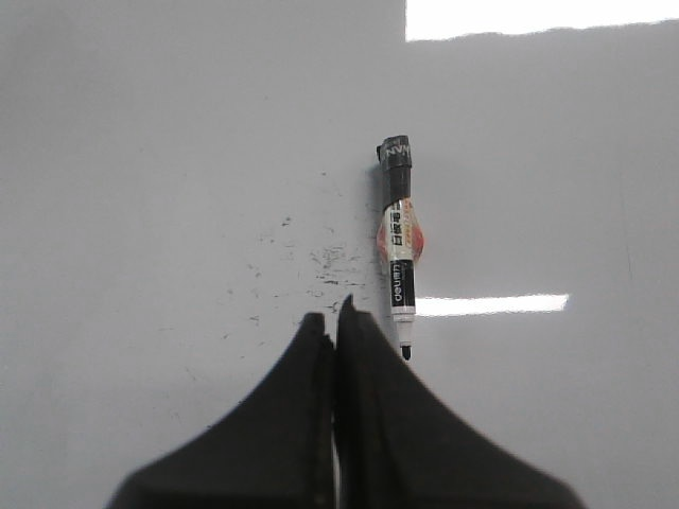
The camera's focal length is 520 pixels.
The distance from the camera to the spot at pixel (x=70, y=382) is 0.327 m.
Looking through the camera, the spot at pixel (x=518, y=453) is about 0.313 m away.
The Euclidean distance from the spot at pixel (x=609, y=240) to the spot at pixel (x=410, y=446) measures 0.317 m.
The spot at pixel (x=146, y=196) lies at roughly 0.351 m from the camera.
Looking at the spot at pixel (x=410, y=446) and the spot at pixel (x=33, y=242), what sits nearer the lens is the spot at pixel (x=410, y=446).
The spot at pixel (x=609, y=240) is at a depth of 0.337 m.
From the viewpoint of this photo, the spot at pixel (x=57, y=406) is 0.325 m away.
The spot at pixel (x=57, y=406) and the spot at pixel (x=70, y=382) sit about 0.016 m from each other.
